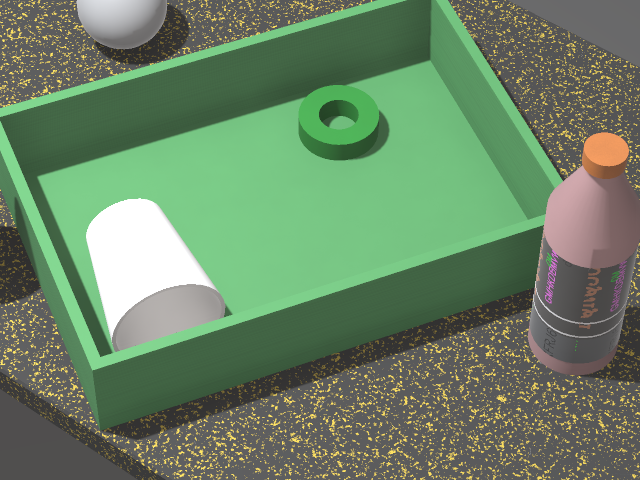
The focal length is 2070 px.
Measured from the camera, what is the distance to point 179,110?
1653 mm

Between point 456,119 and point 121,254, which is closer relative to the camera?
point 121,254

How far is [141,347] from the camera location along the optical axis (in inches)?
56.83

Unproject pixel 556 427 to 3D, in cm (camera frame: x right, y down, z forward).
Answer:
(17.1, 13.6, 149.5)

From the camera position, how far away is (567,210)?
1.408 metres

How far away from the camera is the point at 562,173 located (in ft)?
5.404

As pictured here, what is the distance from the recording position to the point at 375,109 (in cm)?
165.9

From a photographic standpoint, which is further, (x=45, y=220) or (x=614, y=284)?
(x=45, y=220)

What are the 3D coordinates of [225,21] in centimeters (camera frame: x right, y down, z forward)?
(-8.0, -18.5, 175.0)

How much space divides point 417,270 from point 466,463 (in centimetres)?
14.3

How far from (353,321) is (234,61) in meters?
0.253

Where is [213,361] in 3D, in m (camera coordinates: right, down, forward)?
(-0.076, 0.087, 1.480)

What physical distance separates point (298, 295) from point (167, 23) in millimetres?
371

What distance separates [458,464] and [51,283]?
322mm

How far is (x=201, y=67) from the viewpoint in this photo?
5.334 ft

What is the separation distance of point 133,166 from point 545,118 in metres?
0.337

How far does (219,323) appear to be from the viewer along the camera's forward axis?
1457 millimetres

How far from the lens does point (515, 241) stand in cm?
151.8

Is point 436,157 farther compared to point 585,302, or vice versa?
point 436,157

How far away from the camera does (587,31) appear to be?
264.9 cm

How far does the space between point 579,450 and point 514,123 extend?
0.261m
